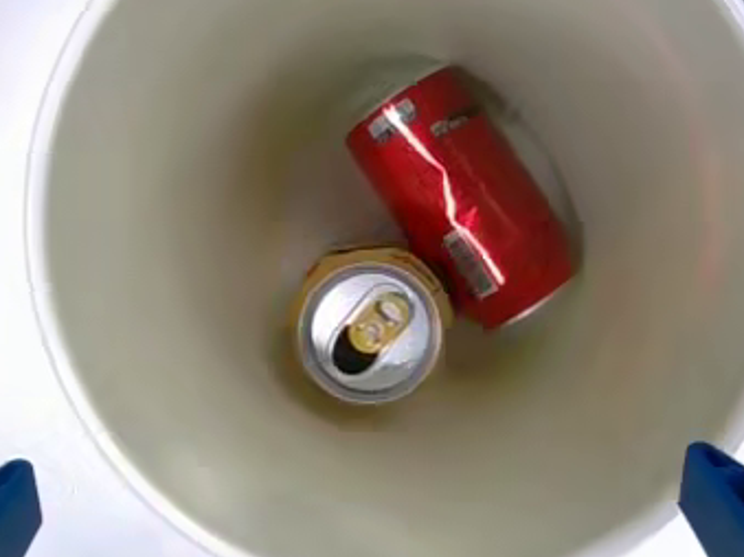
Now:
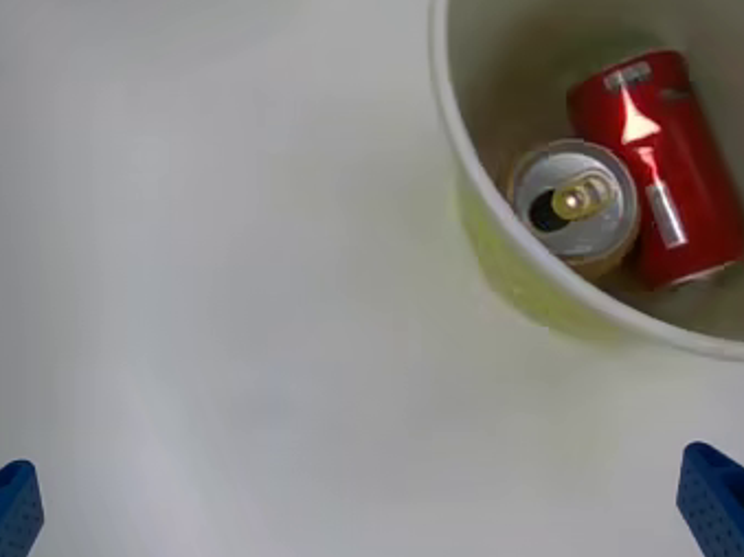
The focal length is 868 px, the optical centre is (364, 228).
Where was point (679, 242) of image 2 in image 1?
[495, 286]
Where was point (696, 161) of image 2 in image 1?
[494, 190]
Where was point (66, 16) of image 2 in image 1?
out of view
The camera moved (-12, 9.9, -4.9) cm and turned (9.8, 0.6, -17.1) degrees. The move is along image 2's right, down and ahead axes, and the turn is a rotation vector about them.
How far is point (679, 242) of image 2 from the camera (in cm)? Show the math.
Same point in image 1: (495, 286)
Lens distortion: small
Without the rotation = (495, 286) rotated by (-9.8, -0.6, 17.1) degrees = (444, 472)
Shift in x = 444 - 679 = -235 px
Pixels from centre = 444 - 364 = 80 px
Depth = (focal length * move right - pixels from centre * move ahead) / shift = (868 * (-12) - 80 * (-4.9)) / (-235) = (-10416 - (-392)) / (-235) = -10024 / (-235) = 42.7 cm
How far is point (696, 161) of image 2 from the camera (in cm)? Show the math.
Same point in image 1: (494, 190)
Lens distortion: small
Without the rotation = (494, 190) rotated by (-9.8, -0.6, 17.1) degrees = (469, 376)
Shift in x = 469 - 696 = -227 px
Pixels from centre = 469 - 364 = 105 px
Depth = (focal length * move right - pixels from centre * move ahead) / shift = (868 * (-12) - 105 * (-4.9)) / (-227) = (-10416 - (-514.5)) / (-227) = -9901.5 / (-227) = 43.6 cm
